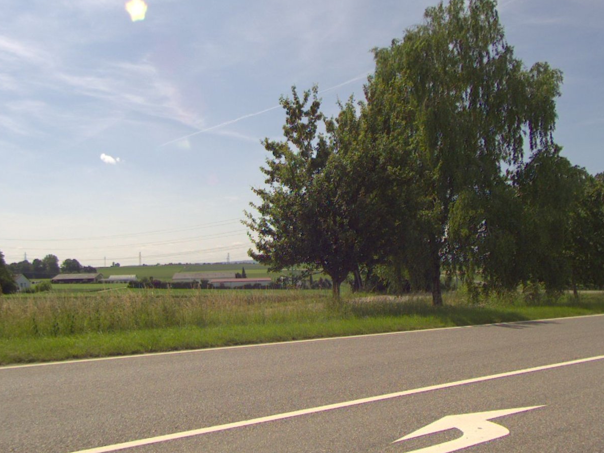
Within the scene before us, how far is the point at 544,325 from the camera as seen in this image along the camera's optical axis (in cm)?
1306

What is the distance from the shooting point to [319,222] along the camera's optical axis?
16808 millimetres

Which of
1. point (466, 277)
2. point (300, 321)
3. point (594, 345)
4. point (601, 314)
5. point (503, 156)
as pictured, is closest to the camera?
point (594, 345)

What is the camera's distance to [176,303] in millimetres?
10900

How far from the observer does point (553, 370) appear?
7394mm

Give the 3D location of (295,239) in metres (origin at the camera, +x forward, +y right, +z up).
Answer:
(16.36, -0.25, -0.43)

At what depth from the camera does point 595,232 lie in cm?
2911

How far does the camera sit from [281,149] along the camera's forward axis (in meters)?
20.0

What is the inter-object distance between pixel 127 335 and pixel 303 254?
465 inches

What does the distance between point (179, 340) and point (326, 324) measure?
11.7ft

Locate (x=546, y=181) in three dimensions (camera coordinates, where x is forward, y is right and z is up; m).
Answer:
(24.25, 10.94, 1.91)

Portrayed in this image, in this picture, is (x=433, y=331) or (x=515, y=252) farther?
(x=515, y=252)

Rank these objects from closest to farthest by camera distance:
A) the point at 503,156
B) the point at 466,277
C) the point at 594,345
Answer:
the point at 594,345 → the point at 466,277 → the point at 503,156

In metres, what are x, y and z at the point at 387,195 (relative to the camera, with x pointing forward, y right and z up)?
(17.56, 2.85, 0.99)

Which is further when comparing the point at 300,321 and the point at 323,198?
the point at 323,198

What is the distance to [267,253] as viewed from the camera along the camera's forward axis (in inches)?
706

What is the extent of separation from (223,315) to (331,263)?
6648 millimetres

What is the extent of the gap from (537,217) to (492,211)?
72.3 inches

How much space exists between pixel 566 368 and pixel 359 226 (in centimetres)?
942

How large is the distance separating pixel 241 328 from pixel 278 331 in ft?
2.47

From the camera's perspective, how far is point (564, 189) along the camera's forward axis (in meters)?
23.7

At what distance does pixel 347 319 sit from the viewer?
462 inches

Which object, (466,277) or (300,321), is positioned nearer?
(300,321)
